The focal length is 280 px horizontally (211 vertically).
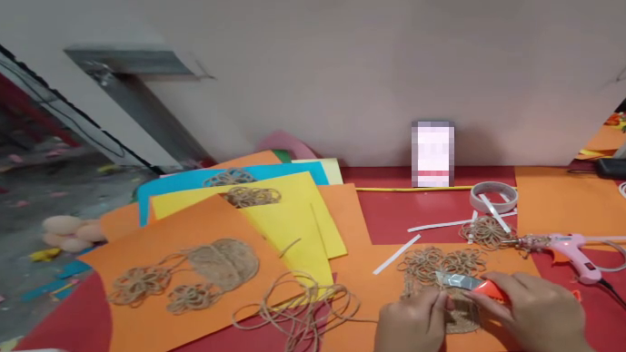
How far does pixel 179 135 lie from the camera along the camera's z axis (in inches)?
27.10

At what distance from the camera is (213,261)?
45.3 centimetres

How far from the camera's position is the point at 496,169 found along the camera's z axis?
566 mm

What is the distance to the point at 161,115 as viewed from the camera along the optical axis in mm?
657

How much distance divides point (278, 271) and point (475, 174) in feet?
1.532

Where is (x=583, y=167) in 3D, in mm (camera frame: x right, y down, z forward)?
(581, -52, 496)

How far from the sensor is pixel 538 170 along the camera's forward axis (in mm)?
525

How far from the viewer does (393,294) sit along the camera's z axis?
0.348 m

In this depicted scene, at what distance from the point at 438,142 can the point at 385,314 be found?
41.4cm

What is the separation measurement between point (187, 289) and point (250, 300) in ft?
0.292

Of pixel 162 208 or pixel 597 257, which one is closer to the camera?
pixel 597 257

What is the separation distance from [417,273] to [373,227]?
5.41 inches

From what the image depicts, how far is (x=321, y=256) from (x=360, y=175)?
28.6 centimetres

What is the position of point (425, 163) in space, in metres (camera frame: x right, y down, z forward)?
(0.208, -0.042, 0.539)

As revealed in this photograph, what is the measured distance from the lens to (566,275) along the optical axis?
0.929 ft

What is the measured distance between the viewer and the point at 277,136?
2.097 ft

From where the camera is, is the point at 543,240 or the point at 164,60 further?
the point at 164,60

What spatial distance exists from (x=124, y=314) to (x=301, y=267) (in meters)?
0.222

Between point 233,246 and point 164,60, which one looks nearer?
point 233,246

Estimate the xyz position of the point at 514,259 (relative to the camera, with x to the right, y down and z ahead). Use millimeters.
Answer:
(291, 156, 341)

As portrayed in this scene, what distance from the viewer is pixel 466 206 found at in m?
0.486
